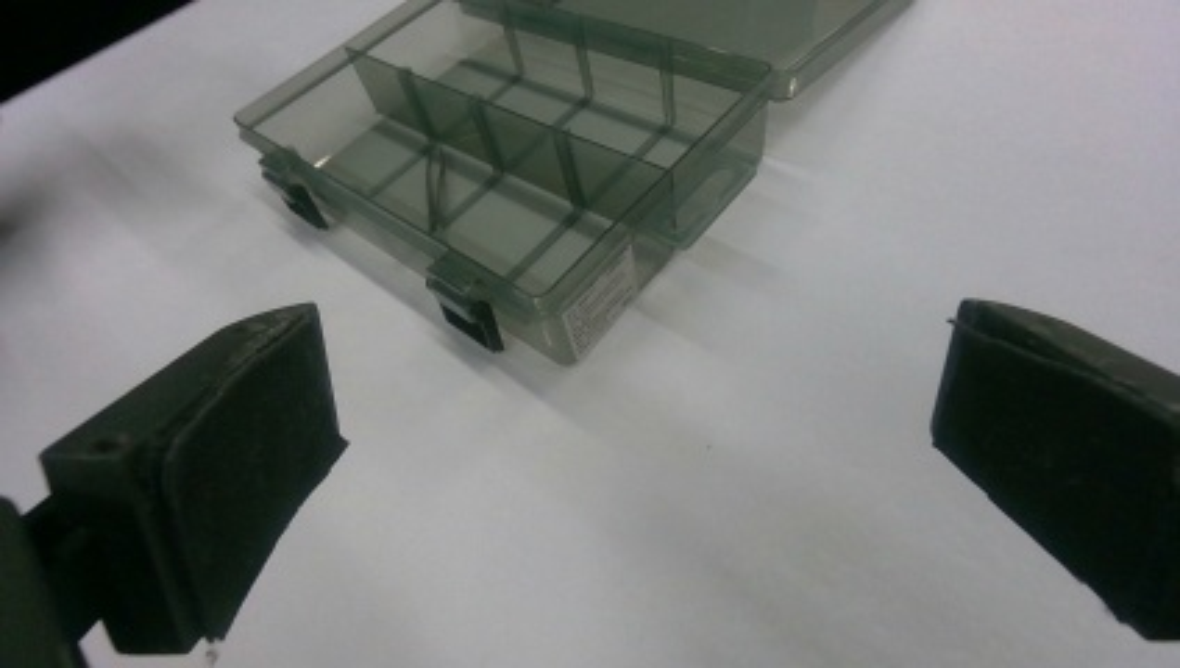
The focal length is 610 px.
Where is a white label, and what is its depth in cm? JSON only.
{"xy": [613, 290], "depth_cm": 20.1}
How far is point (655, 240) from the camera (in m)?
0.211
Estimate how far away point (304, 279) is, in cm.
25.9
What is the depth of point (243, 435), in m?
0.066
